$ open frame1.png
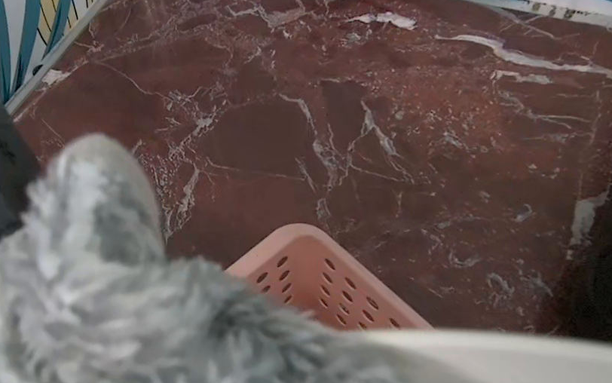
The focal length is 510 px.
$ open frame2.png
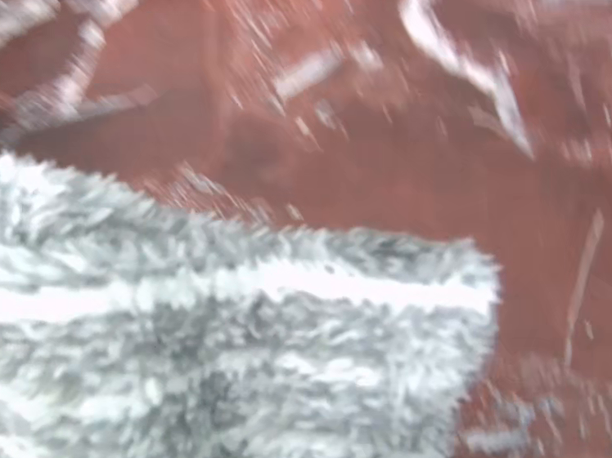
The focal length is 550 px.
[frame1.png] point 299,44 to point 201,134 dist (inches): 4.8
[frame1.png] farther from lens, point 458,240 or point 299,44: point 299,44
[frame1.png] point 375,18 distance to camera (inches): 20.2
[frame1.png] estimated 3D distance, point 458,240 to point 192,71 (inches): 10.5
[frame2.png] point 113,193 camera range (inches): 3.1
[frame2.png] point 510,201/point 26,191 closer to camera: point 26,191
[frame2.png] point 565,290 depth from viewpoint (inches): 9.9
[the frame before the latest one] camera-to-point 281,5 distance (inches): 20.9
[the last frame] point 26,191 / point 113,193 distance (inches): 0.5
